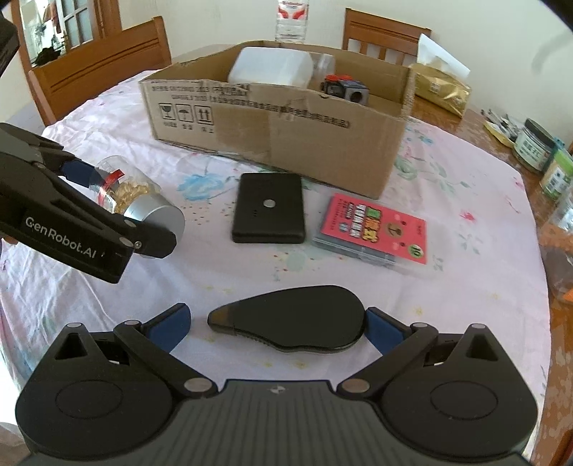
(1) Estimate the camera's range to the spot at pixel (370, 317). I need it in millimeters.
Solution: 125 mm
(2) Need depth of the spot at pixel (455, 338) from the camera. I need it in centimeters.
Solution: 7.6 cm
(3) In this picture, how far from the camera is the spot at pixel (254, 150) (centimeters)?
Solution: 21.7 cm
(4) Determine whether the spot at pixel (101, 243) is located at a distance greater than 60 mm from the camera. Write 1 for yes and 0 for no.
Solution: 1
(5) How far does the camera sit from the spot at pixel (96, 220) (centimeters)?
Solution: 9.0 cm
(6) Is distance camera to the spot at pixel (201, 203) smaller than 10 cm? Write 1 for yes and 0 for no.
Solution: 0
